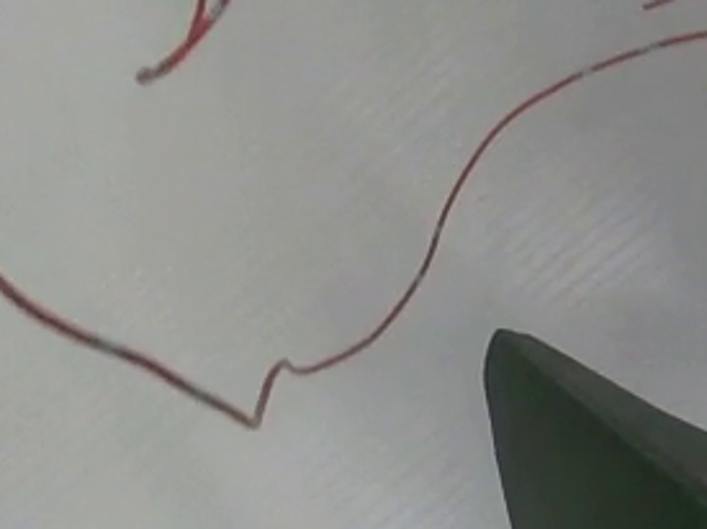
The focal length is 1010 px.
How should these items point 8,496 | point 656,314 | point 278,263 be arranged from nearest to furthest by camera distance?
point 656,314 < point 278,263 < point 8,496

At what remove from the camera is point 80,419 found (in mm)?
335

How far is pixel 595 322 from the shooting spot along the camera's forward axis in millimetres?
294

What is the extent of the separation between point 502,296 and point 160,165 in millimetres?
118

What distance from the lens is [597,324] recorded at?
11.55 inches

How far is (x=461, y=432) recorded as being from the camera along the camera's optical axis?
30.2 centimetres

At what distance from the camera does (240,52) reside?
1.053 feet

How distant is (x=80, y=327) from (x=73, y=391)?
22 millimetres

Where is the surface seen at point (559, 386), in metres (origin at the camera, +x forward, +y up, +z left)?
(0.128, -0.015, -0.025)

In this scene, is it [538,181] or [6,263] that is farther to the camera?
[6,263]

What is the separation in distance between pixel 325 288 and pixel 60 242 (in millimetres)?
96

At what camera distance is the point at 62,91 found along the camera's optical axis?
33.8 cm

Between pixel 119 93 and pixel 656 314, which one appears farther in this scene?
pixel 119 93

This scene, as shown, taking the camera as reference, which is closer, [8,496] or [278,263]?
[278,263]

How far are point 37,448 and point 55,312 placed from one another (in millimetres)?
48

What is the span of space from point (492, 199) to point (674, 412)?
78mm

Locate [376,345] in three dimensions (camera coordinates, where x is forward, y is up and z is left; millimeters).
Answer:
(309, -24, -6)

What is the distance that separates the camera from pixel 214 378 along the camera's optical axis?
1.056 feet

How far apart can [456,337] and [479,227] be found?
0.033m

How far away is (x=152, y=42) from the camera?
32.9cm

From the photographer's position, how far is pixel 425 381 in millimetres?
305

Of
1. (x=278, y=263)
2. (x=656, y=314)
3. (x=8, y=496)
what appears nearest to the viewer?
(x=656, y=314)

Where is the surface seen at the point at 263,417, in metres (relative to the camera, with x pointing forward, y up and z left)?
(0.318, -0.048, 0.029)
